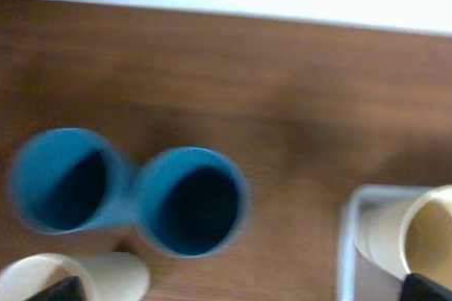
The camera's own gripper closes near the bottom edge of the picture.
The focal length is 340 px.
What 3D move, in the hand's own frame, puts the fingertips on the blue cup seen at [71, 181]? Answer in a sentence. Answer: It's 7.3 inches left, 3.6 inches down and 9.6 inches forward in the gripper's frame.
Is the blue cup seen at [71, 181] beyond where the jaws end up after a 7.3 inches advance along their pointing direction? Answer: yes
